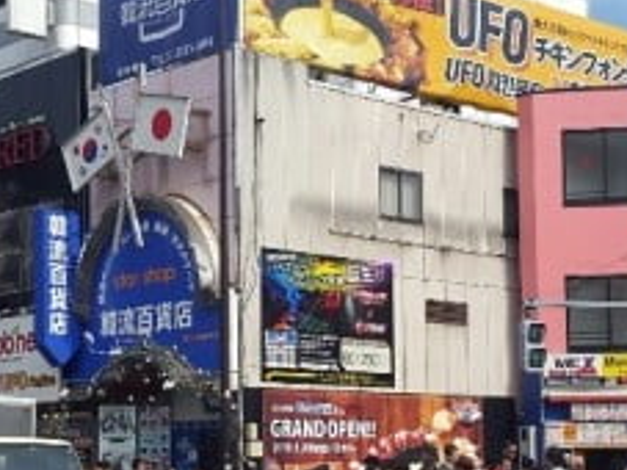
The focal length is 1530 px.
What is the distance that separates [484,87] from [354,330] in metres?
9.36

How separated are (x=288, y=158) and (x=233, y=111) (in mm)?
1661

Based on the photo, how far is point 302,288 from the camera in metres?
30.0

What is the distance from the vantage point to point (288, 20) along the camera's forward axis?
111 ft

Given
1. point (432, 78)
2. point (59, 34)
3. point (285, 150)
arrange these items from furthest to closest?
point (59, 34)
point (432, 78)
point (285, 150)

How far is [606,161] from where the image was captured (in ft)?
112

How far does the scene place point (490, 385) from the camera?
1327 inches

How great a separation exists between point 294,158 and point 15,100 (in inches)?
446

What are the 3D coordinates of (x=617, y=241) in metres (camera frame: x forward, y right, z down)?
(33.57, 6.61, 0.16)

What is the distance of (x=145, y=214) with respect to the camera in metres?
30.8

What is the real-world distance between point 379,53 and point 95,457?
11.3 metres

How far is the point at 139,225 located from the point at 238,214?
2.51 m

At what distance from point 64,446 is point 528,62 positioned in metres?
22.1

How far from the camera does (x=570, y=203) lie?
3406 centimetres

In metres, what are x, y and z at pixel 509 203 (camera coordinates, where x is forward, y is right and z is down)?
(35.03, 4.46, -0.71)

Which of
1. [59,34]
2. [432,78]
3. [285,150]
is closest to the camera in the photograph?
[285,150]

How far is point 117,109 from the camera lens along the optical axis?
106 feet

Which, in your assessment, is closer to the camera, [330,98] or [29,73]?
[330,98]

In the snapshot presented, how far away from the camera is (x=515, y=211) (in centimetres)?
3509

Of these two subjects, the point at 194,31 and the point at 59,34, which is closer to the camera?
the point at 194,31

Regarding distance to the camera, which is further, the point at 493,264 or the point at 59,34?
the point at 59,34

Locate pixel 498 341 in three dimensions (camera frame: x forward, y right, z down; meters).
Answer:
(34.14, 4.12, 2.37)

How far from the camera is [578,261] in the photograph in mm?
33744
